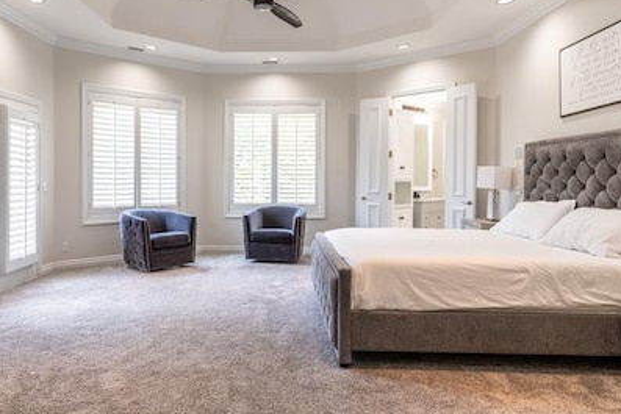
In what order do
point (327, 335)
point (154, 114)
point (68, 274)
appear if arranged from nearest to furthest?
point (327, 335), point (68, 274), point (154, 114)

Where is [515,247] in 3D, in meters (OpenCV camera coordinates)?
(1.50, 0.29, 3.58)

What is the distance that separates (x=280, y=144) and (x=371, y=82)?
5.48 ft

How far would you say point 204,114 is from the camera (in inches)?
276

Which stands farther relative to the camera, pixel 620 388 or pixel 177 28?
pixel 177 28

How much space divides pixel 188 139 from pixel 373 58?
9.91ft

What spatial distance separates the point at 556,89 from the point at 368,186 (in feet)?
9.13

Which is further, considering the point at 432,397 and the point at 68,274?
the point at 68,274

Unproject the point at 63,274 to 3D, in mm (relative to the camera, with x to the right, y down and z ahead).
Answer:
(-3044, 825, 5338)

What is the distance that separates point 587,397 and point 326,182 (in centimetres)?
487

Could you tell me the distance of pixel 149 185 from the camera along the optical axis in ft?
21.2

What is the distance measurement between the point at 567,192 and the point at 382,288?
2.36 metres

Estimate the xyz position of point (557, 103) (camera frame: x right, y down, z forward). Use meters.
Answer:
(2.35, -1.01, 4.64)

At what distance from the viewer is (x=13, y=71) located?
4.56 m

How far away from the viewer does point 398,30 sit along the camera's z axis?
563 cm

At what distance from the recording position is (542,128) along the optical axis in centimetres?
493

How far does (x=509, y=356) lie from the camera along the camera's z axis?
3265mm

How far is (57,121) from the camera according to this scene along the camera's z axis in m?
5.52

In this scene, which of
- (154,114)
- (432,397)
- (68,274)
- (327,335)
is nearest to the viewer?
(432,397)

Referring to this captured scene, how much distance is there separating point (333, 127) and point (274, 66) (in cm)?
132

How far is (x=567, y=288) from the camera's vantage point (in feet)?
9.89

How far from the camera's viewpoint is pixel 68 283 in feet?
16.0

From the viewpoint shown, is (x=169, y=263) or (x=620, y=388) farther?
(x=169, y=263)
